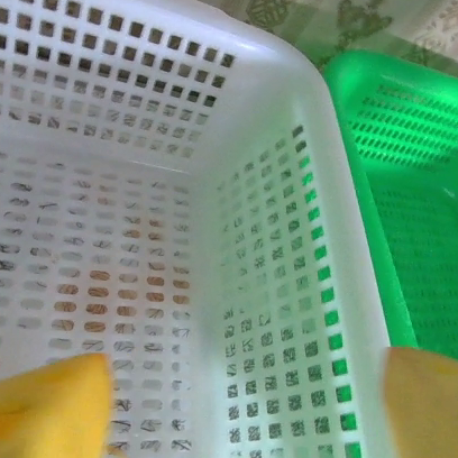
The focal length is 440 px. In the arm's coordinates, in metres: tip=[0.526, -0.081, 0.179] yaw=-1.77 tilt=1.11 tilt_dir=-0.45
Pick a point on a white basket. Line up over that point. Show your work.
White basket: pixel (336, 191)
Going straight down, the gripper lands at: (107, 447)
Offset right in the image: about 0.072 m
Offset up in the image: about 0.103 m
Image right, in the arm's axes = (cos(yaw), sin(yaw)) = (cos(-1.77), sin(-1.77)) = (-0.198, -0.980)
Image up, in the arm's axes = (-sin(yaw), cos(yaw)) = (0.980, -0.198)
Move = offset right * image right + offset up * image up = 0.072 * (-0.198, -0.980) + 0.103 * (0.980, -0.198) = (0.087, -0.091) m
Target = tip + move = (0.526, -0.081) + (0.087, -0.091) = (0.613, -0.172) m
Length of the move = sqrt(0.087^2 + (-0.091)^2) = 0.126 m
Lined up already (within 0.02 m)? 0.126 >= 0.02, so no
